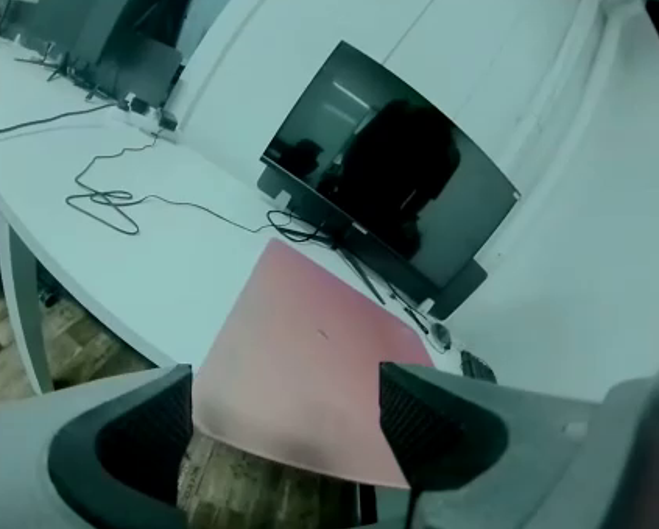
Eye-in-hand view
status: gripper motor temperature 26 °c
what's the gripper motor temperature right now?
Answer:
26 °c
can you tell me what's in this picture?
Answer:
a tilted view of a white table with a pink mat, a dark screen and some loose cables, with two black gripper fingers in front.
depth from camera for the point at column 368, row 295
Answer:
23.3 inches
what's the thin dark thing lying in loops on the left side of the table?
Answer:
a black cable
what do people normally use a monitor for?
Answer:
it's for showing images or video from a computer.
